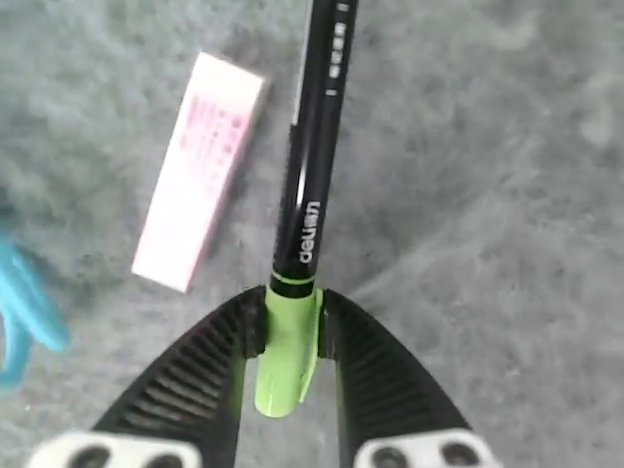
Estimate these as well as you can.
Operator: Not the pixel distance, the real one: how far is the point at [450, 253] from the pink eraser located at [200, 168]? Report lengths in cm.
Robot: 7.4 cm
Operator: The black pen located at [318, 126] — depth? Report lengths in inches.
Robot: 3.9 in
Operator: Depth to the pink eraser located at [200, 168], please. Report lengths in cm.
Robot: 11.2 cm
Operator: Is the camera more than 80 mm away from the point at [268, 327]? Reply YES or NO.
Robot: YES
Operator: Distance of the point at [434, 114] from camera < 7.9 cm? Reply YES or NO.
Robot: NO
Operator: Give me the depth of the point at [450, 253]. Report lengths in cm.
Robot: 13.0 cm
